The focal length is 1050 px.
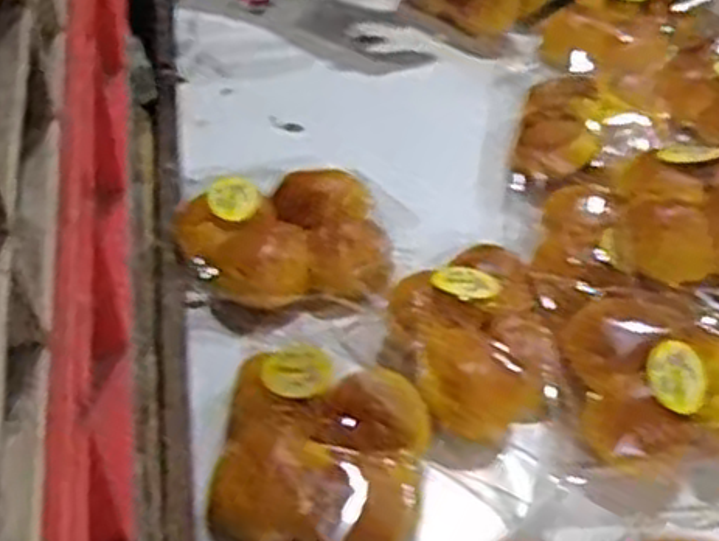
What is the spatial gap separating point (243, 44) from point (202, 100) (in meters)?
0.078

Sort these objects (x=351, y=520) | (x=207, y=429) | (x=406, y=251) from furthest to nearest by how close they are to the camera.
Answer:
1. (x=406, y=251)
2. (x=207, y=429)
3. (x=351, y=520)

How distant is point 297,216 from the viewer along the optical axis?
0.662 meters

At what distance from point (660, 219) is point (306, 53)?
35.2cm

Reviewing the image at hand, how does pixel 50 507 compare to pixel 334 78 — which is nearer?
pixel 50 507

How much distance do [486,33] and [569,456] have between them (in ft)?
1.370

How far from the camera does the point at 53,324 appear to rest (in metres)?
0.311

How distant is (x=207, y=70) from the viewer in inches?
32.82

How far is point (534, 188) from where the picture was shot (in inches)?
27.40

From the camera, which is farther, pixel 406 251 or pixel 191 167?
pixel 191 167

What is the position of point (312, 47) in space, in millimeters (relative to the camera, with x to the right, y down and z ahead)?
(-38, -181, 859)

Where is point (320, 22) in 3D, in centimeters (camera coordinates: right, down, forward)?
(-3.2, -20.8, 88.6)

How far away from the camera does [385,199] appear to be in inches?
28.02

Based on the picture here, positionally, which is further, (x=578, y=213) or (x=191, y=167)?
(x=191, y=167)

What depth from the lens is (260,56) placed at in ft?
2.786

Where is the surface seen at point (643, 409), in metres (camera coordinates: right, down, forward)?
(0.153, 0.075, 0.553)

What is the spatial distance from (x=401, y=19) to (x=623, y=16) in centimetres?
18.5

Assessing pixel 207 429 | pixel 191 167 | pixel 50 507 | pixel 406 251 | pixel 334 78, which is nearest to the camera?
pixel 50 507

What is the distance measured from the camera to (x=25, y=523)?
0.879 feet

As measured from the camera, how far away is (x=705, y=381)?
1.811ft

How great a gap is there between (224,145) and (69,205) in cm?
41.7

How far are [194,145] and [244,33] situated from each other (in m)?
0.148

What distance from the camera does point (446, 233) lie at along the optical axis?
0.690 meters
